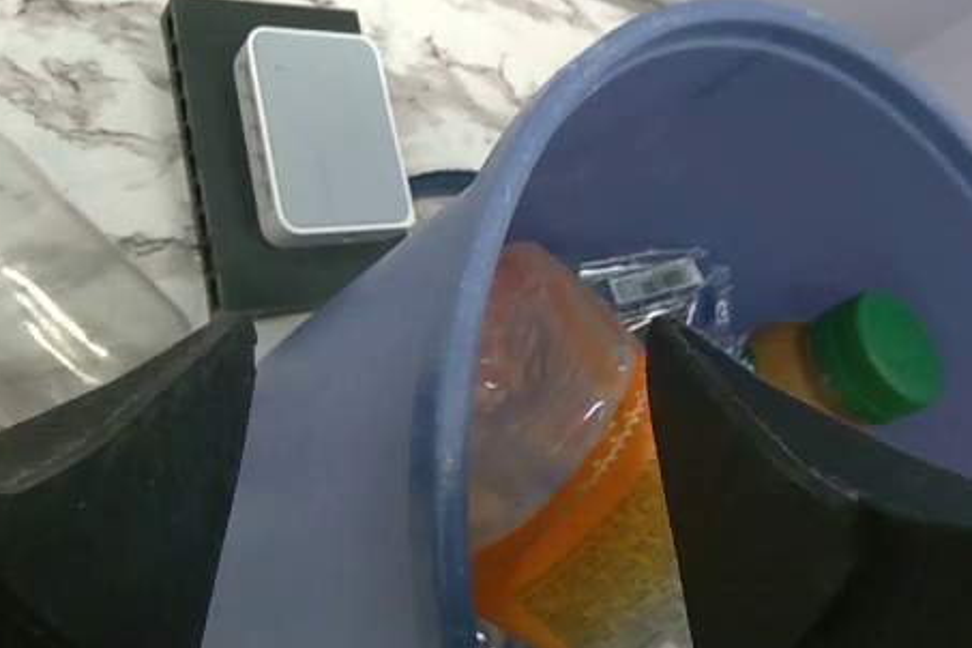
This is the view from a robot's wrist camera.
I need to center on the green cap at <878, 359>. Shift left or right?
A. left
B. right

B

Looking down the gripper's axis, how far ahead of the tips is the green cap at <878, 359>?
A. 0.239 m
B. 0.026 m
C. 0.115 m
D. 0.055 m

D

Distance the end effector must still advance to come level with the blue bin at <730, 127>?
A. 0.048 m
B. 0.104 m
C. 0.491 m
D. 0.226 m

B

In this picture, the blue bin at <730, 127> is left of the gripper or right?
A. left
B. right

B

